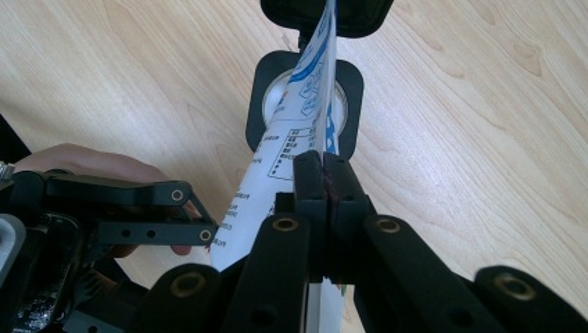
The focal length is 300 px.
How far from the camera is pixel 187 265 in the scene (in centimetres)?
6.0

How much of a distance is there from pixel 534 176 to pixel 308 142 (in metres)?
0.263

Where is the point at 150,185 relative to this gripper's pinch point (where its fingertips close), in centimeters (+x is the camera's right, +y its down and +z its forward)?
(-7.1, 0.2, 1.9)

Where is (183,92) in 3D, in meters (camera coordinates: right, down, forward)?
(-0.102, -0.069, 0.278)

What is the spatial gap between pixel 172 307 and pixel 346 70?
0.596ft

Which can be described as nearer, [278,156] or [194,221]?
[194,221]

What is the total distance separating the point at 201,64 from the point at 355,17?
0.160 m

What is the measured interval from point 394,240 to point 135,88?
0.930 ft

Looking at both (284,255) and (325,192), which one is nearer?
(284,255)

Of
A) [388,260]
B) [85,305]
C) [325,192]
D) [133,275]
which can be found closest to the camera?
[388,260]

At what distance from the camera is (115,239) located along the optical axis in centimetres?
12.9

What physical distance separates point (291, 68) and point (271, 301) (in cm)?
17.3

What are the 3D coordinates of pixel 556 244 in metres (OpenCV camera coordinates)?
(0.252, 0.075, 0.287)

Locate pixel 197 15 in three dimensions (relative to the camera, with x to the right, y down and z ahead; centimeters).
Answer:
(-9.0, -14.1, 28.0)

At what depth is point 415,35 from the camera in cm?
28.6

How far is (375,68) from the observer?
28.4 cm

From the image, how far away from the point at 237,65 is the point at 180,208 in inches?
7.29

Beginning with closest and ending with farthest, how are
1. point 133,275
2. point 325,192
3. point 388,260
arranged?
point 388,260 < point 325,192 < point 133,275

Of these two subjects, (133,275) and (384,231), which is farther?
(133,275)

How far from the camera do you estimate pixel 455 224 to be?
28.4cm

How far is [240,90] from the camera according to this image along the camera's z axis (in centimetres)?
28.0

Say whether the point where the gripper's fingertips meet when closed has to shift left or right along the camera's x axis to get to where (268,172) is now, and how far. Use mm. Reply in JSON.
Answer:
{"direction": "left", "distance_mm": 22}

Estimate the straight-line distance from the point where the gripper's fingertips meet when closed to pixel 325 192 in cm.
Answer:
2.8

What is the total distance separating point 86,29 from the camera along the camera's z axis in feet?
0.909

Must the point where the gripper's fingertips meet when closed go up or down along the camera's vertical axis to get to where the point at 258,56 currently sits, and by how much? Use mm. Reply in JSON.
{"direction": "up", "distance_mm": 109}

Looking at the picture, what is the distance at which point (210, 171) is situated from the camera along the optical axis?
27.8 centimetres

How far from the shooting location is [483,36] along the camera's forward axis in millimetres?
289
